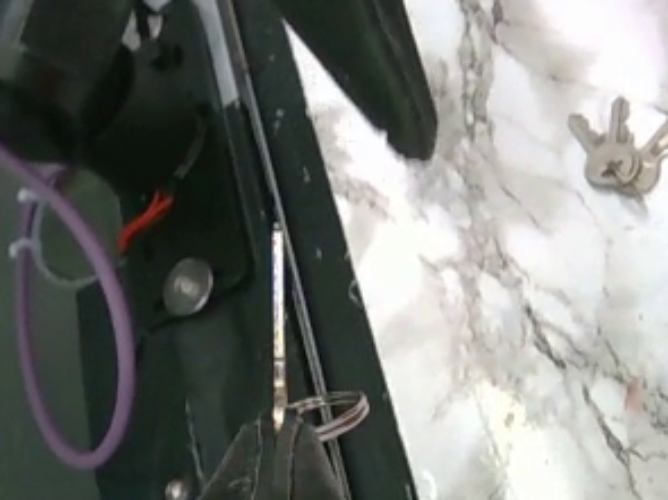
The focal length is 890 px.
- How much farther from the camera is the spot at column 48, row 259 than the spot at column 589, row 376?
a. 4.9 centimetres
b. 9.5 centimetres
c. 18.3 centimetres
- c
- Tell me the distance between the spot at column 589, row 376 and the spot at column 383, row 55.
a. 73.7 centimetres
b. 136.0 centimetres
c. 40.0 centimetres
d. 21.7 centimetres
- d
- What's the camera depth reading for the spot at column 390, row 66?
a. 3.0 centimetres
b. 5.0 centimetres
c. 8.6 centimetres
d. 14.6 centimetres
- d
